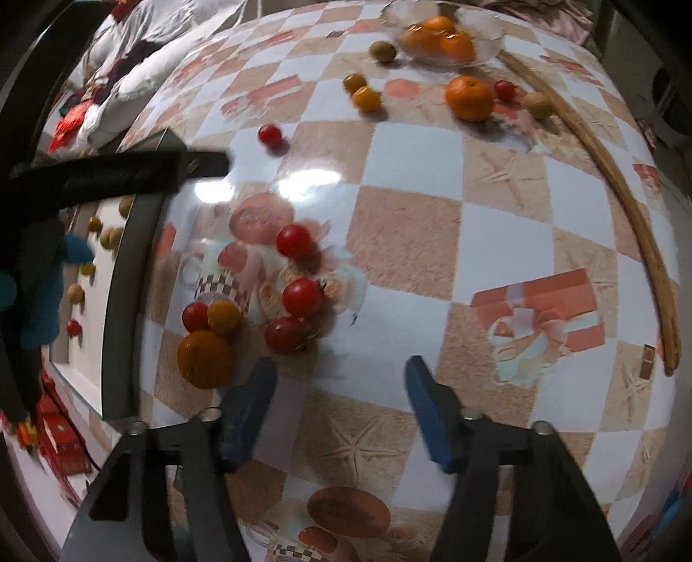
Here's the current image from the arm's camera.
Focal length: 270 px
Q: Nudging the orange seen at x=467, y=96 so it sits nearer the image's vertical centre line means moving it which way, left or right?
A: left
Q: Compared with the orange seen at x=467, y=96, which side edge of the frame is the red tomato seen at x=294, y=241 farther from, left or right?
A: right
